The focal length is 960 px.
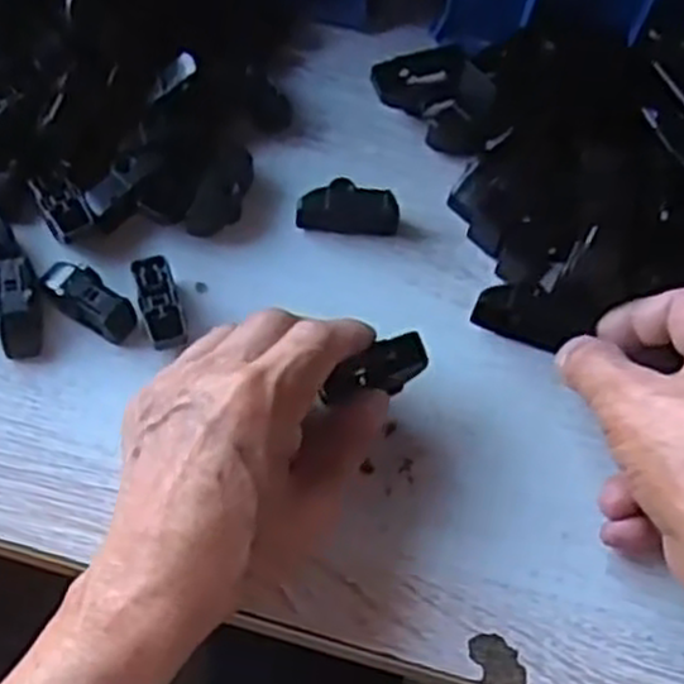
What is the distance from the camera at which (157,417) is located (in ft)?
1.174

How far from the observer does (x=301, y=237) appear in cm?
46.1

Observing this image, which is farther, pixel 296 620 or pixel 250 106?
pixel 250 106

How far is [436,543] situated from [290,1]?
0.281m

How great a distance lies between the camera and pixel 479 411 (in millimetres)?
426

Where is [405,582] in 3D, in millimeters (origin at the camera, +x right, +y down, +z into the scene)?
(26, 99, 389)

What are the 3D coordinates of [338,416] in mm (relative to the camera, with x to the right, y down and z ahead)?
(-2, 30, 384)

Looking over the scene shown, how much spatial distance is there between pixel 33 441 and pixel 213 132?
0.170 metres

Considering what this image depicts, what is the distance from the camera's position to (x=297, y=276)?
454 millimetres

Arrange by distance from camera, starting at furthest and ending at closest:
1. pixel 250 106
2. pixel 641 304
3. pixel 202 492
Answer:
pixel 250 106, pixel 641 304, pixel 202 492

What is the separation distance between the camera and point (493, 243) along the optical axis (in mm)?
451

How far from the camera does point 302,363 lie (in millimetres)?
357

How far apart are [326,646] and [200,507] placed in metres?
0.087

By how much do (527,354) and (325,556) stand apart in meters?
0.129

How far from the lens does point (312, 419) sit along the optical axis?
377mm

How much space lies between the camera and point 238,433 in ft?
1.104

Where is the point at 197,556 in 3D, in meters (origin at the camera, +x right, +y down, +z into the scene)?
(-0.051, 0.076, 0.330)

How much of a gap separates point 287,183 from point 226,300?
0.219 feet

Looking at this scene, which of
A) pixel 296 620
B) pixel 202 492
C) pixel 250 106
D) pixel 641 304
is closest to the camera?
pixel 202 492

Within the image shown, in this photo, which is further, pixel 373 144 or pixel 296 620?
pixel 373 144

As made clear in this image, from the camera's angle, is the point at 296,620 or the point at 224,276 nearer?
the point at 296,620

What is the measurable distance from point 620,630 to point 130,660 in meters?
0.199

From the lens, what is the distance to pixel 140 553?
1.107ft
